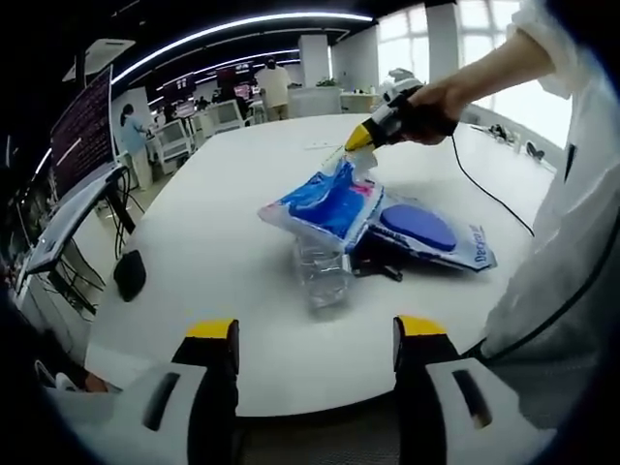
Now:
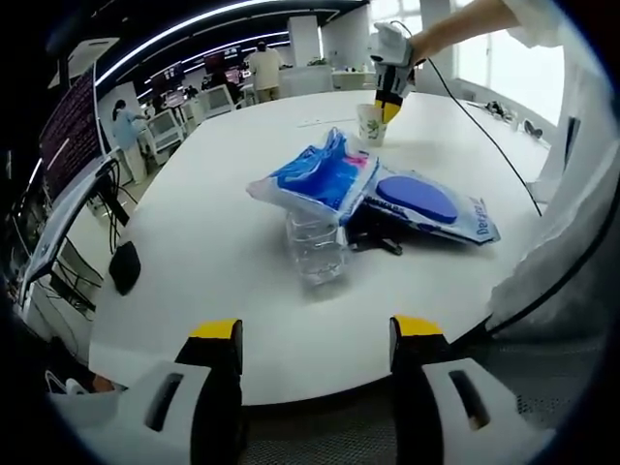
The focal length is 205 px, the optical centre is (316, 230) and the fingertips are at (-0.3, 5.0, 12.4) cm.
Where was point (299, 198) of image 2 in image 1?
[308, 226]
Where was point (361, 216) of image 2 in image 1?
[365, 243]
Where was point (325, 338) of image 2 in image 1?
[326, 357]
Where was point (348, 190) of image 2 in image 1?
[354, 219]
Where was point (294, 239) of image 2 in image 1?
[301, 263]
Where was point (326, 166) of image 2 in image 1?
[334, 194]
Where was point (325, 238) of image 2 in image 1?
[331, 264]
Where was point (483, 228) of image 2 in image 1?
[481, 255]
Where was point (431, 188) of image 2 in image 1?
[432, 216]
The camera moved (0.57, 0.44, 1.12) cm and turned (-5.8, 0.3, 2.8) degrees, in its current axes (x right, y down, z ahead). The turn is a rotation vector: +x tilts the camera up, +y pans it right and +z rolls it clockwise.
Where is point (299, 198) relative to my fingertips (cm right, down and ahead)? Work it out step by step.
Same point in image 1: (308, 226)
Lens distortion: small
Without the rotation = (308, 226) rotated by (5.8, -0.3, -2.8) degrees = (306, 206)
Disparity in y = 206 - 198 = 8 px, too small to triangulate
Depth by eye ≈ 15.6 cm
Right of the camera = (x - centre x) * depth / focal length = (299 - 316) * 15.6 / 205 = -1.3 cm
Down from the camera = (y - centre y) * depth / focal length = (198 - 230) * 15.6 / 205 = -2.4 cm
From the fingertips = (right, down, depth) - fingertips = (-1.3, -2.4, 15.6) - (-0.3, 5.0, 12.4) = (-1.0, -7.4, 3.2) cm
Would closing now pinch that exact spot? no
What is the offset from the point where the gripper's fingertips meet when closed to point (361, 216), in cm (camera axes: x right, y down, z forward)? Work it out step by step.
Same point in image 1: (365, 243)
Lens distortion: small
Without the rotation = (365, 243) rotated by (5.8, -0.3, -2.8) degrees = (364, 220)
Disparity in y = 220 - 216 = 4 px, too small to triangulate
Depth by eye ≈ 22.2 cm
Right of the camera = (x - centre x) * depth / focal length = (361 - 316) * 22.2 / 205 = 4.9 cm
Down from the camera = (y - centre y) * depth / focal length = (216 - 230) * 22.2 / 205 = -1.5 cm
From the fingertips = (right, down, depth) - fingertips = (4.9, -1.5, 22.2) - (-0.3, 5.0, 12.4) = (5.2, -6.5, 9.8) cm
Would closing now pinch that exact spot? no
